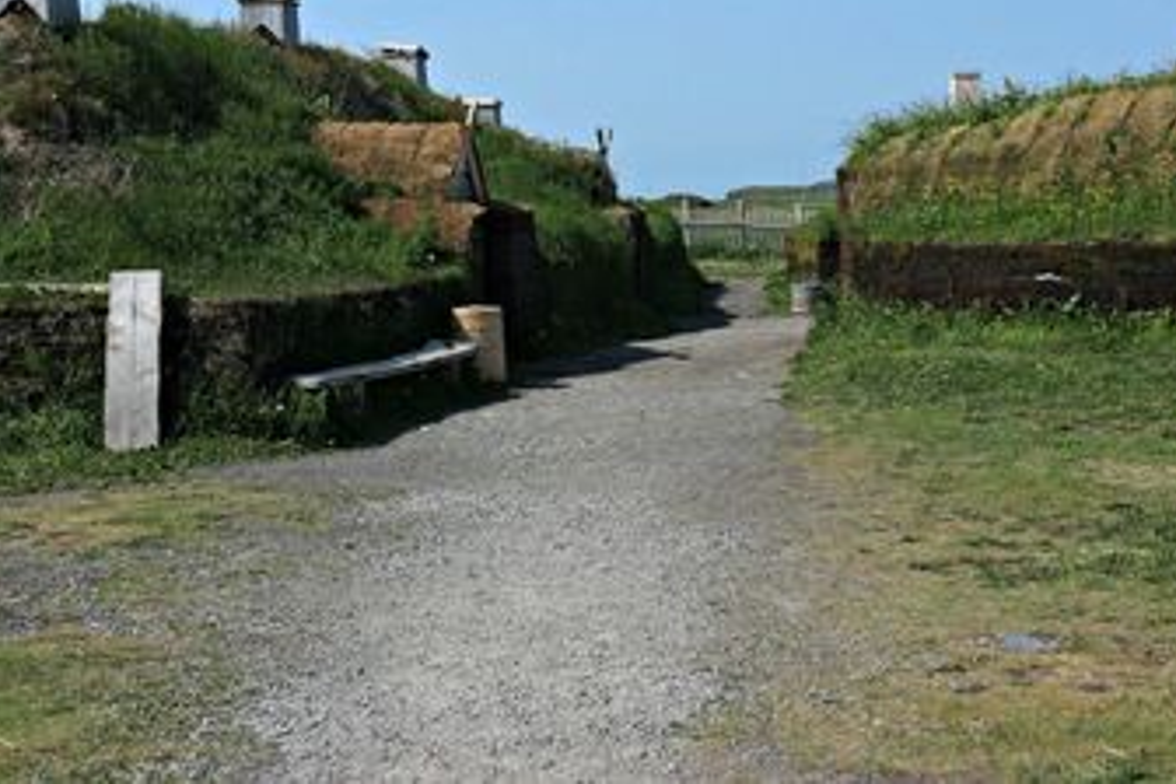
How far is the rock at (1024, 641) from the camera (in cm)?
797.7
